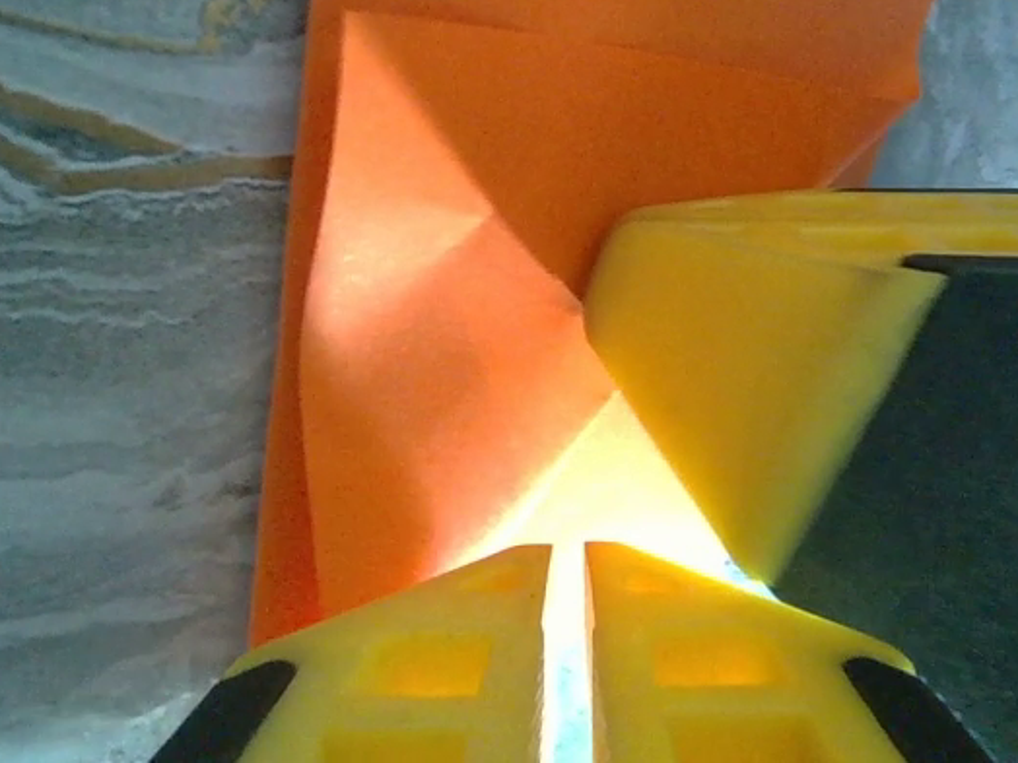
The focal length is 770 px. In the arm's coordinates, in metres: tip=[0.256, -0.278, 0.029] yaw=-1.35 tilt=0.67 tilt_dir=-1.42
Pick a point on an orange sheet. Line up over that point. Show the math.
Orange sheet: pixel (570, 30)
Where the gripper would land: (493, 512)
Offset right in the image ≈ 0.012 m
Offset up in the image ≈ 0.062 m
Image right, in the arm's axes = (cos(yaw), sin(yaw)) = (cos(-1.35), sin(-1.35)) = (0.219, -0.976)
Image up, in the arm's axes = (-sin(yaw), cos(yaw)) = (0.976, 0.219)
Move = offset right · image right + offset up · image up = 0.012 · (0.219, -0.976) + 0.062 · (0.976, 0.219) = (0.063, 0.002) m
New position = tip + move = (0.256, -0.278) + (0.063, 0.002) = (0.319, -0.276) m
Distance to move = √(0.063² + 0.002²) = 0.063 m
Lined up to begin with (within 0.02 m)? 0.063 ≥ 0.02, so no
